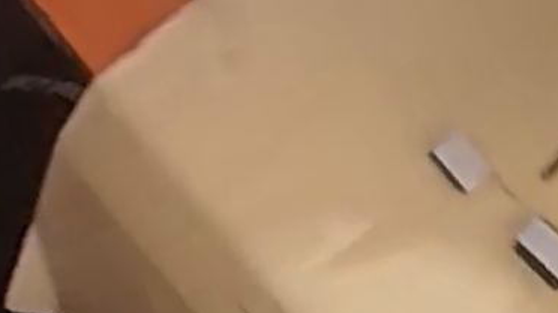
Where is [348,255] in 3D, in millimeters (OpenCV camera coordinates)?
(24, 34, 385)

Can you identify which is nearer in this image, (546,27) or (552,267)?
(552,267)

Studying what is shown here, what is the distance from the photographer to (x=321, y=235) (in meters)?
0.389

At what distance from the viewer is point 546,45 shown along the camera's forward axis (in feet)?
1.367

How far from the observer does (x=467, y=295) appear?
379 mm

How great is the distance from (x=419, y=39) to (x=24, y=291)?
209mm

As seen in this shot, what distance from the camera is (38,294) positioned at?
0.496m

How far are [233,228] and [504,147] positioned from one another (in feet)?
0.324

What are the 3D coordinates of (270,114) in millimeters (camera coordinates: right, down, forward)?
(-3, -15, 401)

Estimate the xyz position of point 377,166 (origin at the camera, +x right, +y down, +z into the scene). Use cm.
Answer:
(3.4, 0.4, 39.4)

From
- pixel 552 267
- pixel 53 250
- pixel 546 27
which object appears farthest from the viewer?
pixel 53 250

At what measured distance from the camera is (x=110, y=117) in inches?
15.96

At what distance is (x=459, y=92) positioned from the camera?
1.330ft

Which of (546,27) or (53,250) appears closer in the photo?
(546,27)

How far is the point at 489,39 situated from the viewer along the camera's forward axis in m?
0.416

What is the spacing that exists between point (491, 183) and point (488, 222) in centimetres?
1.3

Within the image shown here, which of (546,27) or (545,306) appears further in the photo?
(546,27)

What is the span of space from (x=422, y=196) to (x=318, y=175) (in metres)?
0.036

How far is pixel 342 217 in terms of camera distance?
39.0 cm

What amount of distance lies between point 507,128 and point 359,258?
2.82 inches

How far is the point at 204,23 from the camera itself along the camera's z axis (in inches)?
16.04

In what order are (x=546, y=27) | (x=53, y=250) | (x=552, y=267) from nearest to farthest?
1. (x=552, y=267)
2. (x=546, y=27)
3. (x=53, y=250)

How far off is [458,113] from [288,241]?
76 millimetres
